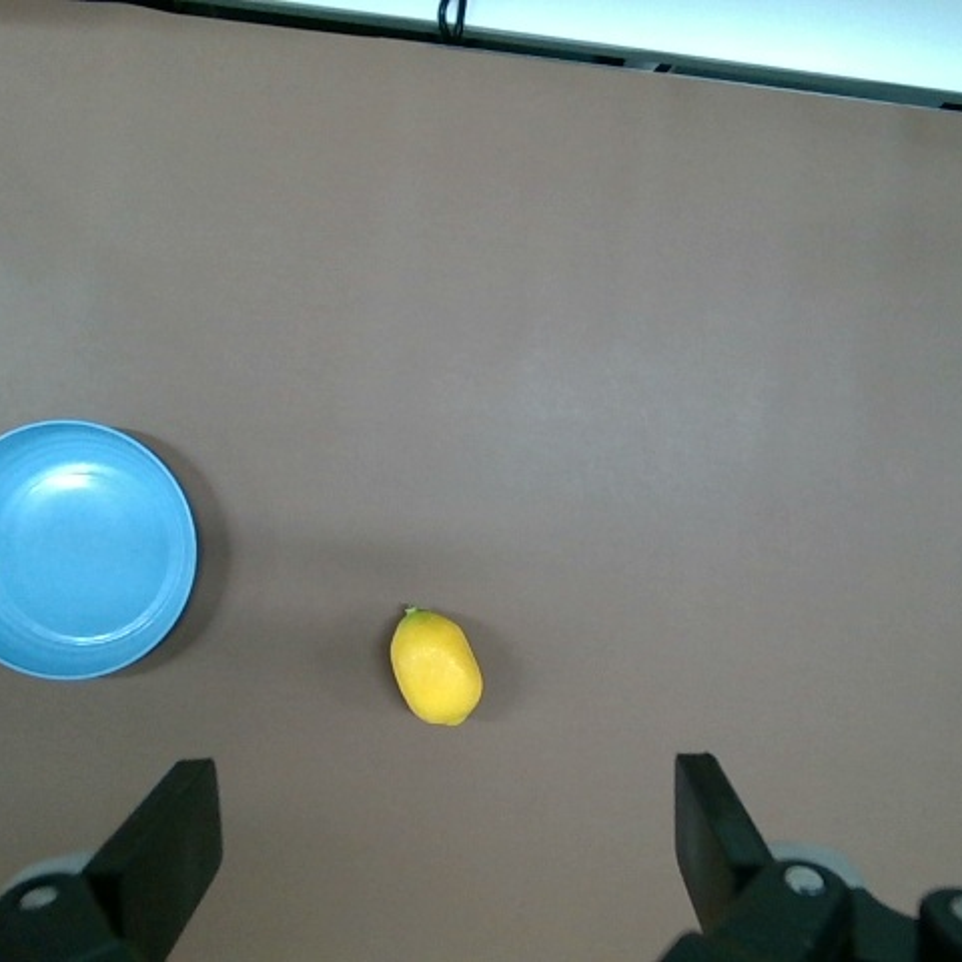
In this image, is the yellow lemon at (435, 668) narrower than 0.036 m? no
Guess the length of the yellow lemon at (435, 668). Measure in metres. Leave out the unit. 0.098
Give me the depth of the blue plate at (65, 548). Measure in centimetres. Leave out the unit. 59.9
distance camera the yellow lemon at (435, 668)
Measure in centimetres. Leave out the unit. 55.5
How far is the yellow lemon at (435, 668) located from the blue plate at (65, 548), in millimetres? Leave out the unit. 307
